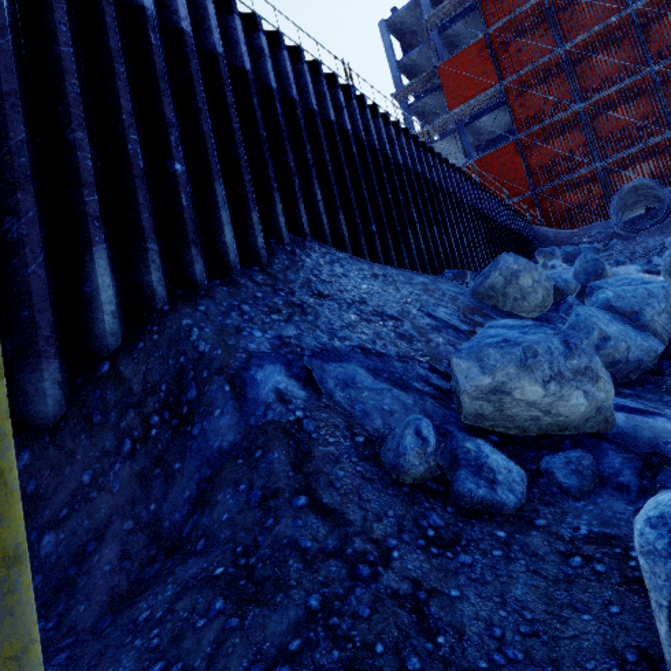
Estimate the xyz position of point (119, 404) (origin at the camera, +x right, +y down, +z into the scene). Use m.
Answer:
(-1.67, 0.54, 3.59)

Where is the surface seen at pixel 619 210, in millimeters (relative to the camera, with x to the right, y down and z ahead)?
(12728, -5612, 18496)

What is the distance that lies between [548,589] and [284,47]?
829 centimetres

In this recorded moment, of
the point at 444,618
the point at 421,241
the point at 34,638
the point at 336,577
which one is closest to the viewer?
the point at 34,638

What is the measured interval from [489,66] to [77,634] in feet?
118

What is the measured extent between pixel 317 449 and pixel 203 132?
436 cm

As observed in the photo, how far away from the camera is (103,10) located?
189 inches

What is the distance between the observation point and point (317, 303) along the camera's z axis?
16.3 ft

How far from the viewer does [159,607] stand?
220cm

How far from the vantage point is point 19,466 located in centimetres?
326

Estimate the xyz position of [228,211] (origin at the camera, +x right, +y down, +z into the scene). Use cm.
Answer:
(-130, -153, 550)

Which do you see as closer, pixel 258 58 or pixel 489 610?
pixel 489 610

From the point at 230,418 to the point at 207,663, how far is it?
170 cm

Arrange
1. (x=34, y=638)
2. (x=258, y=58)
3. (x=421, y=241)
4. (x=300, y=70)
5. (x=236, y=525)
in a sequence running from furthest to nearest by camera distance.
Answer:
(x=421, y=241)
(x=300, y=70)
(x=258, y=58)
(x=236, y=525)
(x=34, y=638)

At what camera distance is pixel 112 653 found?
2.06 metres

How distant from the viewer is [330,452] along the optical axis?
114 inches

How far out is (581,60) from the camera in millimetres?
27816

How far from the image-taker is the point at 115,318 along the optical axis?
13.3 ft

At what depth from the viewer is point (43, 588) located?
2676mm

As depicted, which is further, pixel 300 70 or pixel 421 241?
pixel 421 241

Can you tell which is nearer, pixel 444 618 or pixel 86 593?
pixel 444 618

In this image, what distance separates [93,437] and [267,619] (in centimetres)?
218

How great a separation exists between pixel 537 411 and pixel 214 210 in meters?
4.22
